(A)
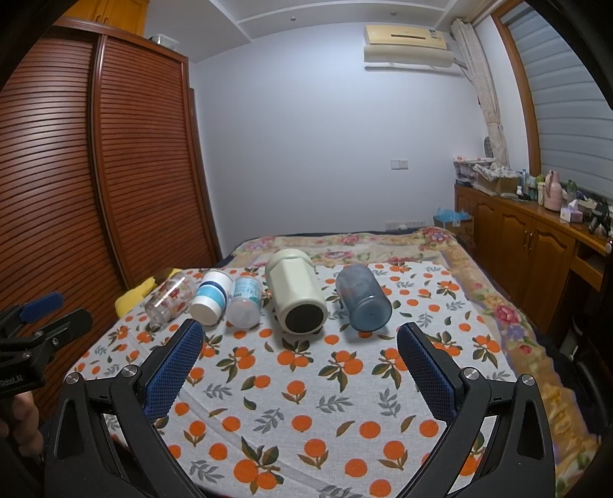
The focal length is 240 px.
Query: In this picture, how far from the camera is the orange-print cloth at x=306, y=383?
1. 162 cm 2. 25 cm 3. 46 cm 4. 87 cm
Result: 2.
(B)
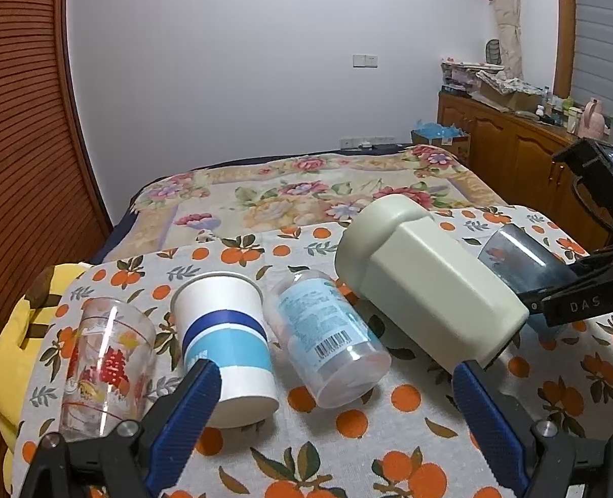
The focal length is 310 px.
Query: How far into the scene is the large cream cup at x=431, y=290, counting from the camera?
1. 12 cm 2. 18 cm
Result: 2.
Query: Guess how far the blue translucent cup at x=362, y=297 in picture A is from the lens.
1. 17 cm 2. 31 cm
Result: 2.
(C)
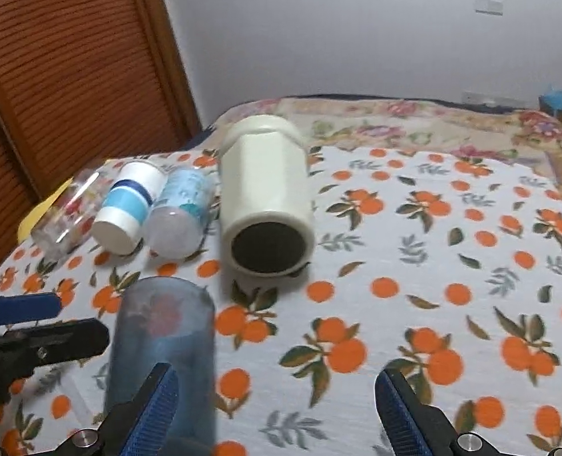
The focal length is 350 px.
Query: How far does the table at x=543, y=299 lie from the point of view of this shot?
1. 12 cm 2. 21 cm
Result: 2.
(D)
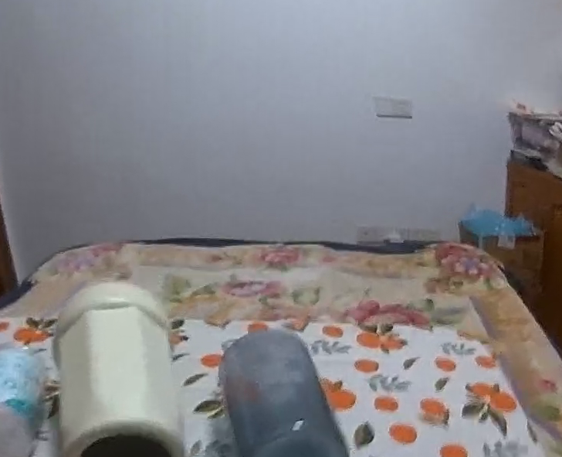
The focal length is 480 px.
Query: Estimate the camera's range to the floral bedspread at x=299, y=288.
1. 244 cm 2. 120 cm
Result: 2.
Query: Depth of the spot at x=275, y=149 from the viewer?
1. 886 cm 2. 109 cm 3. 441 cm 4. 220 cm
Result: 4.
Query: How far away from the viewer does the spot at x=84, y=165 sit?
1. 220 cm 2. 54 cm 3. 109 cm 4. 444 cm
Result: 1.
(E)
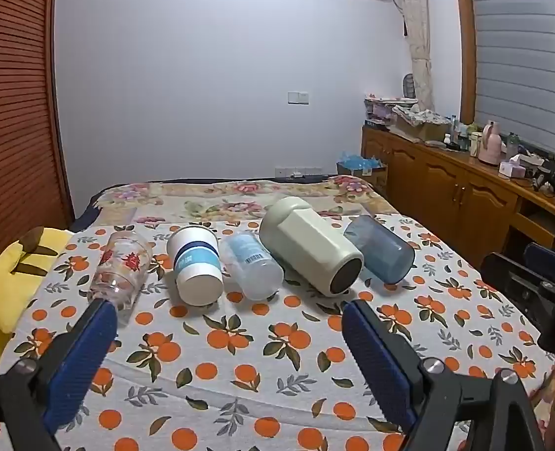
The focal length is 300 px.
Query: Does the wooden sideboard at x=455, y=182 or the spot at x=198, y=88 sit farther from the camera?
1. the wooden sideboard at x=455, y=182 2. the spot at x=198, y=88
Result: 2.
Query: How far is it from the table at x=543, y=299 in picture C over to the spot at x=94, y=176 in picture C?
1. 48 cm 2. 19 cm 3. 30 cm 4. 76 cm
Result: 1.
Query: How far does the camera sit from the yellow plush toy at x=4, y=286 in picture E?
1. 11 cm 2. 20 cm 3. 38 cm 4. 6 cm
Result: 3.
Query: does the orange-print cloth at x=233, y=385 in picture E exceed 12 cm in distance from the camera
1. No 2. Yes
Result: 2.
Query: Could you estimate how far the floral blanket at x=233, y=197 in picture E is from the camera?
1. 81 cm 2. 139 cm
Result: 2.
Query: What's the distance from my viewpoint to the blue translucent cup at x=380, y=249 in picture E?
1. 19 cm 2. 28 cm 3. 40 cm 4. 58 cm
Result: 3.
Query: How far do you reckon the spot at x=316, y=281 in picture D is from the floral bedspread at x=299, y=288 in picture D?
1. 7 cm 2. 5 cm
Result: 1.
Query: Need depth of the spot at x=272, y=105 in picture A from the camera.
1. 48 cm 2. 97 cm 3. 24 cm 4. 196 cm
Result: 4.
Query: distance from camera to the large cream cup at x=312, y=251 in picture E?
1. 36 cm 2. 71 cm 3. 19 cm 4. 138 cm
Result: 1.
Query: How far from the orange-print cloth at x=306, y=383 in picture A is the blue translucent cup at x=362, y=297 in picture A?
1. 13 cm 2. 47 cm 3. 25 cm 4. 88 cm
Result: 1.
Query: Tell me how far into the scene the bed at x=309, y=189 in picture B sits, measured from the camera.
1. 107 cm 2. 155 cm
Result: 1.
